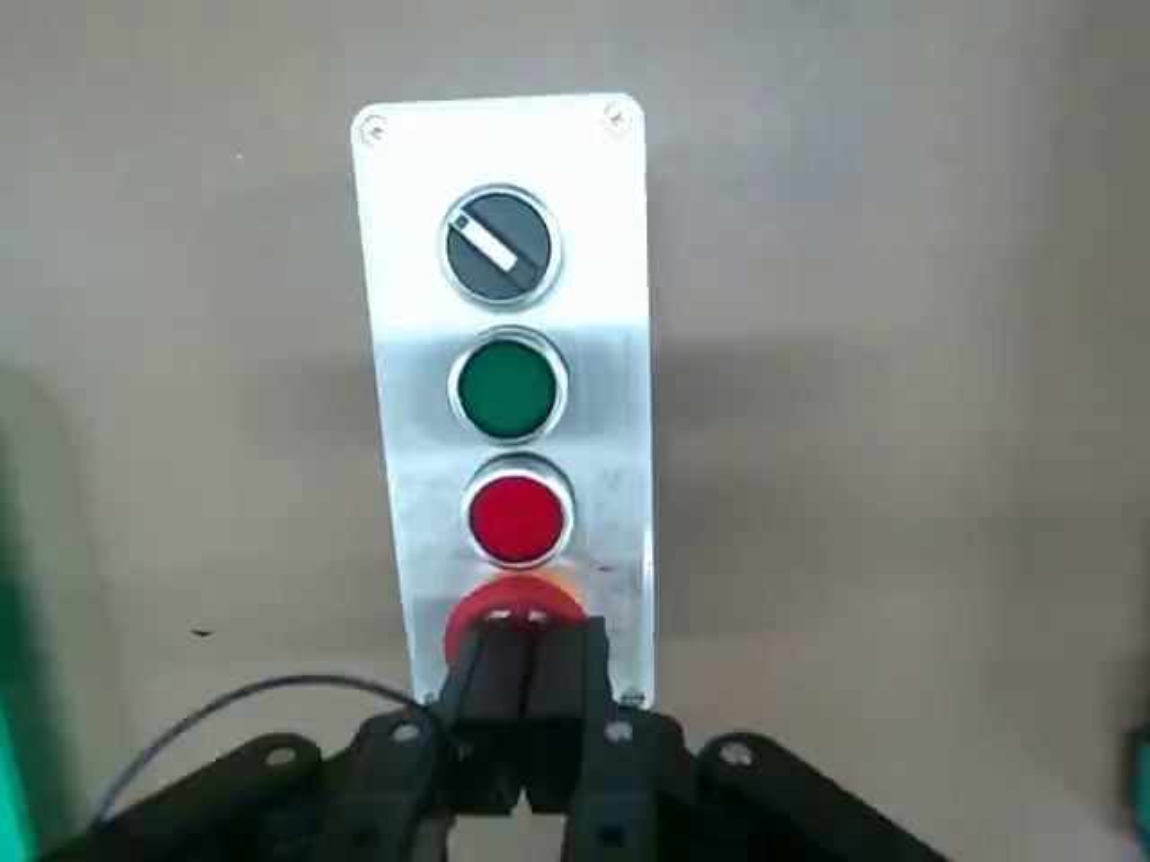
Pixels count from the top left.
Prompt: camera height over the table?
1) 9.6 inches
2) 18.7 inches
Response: 1

